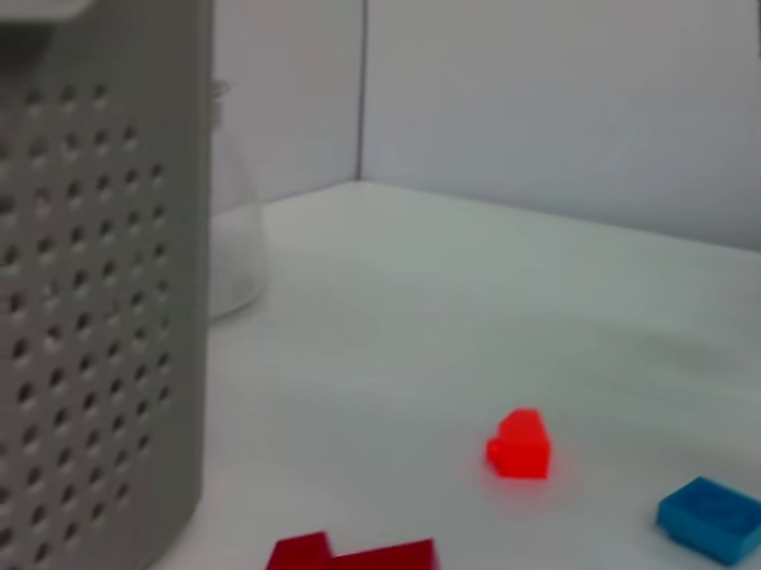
1. If motion from the dark red block at (353,569)'s position to the blue block at (719,518)'s position continued one more equal step, would it end up to the right or left of the blue block at (719,518)?
right
2. If the blue block at (719,518) and the orange-red block at (518,444) were swept rightward together in the camera's view, which of the blue block at (719,518) or the orange-red block at (518,444) would be at the back, liable to be bumped from behind?
the orange-red block
3. If x runs from the photo's left edge rightward, is the dark red block at (353,569)'s x minus the orange-red block at (518,444)'s x negative?
yes
4. Sweeping a ruler's edge top-to-bottom across the picture, which object does it meet first, the dark red block at (353,569) or the orange-red block at (518,444)?
the orange-red block
